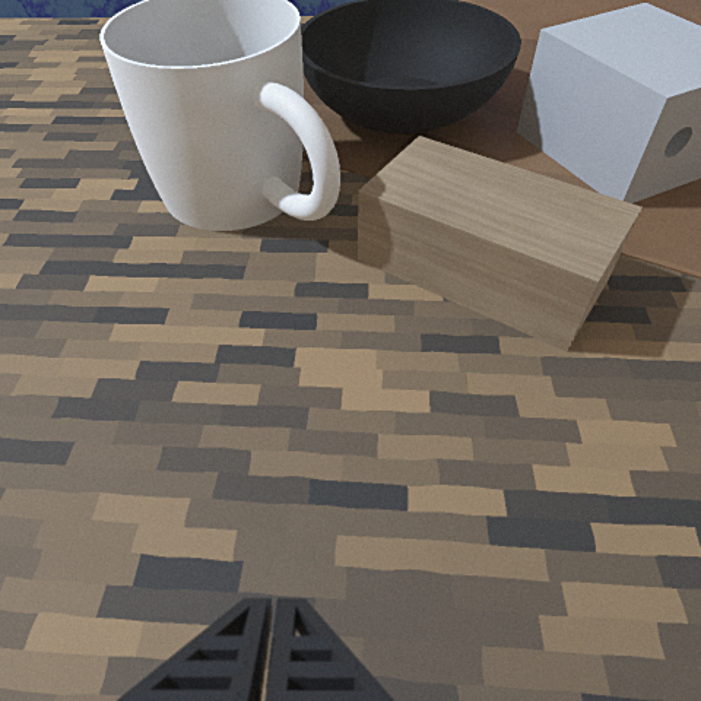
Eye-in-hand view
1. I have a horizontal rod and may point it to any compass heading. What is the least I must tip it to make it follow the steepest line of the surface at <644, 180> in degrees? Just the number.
90
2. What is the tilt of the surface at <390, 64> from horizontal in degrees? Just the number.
37
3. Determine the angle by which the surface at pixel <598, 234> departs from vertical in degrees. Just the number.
90
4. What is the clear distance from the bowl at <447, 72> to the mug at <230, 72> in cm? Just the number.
1.8
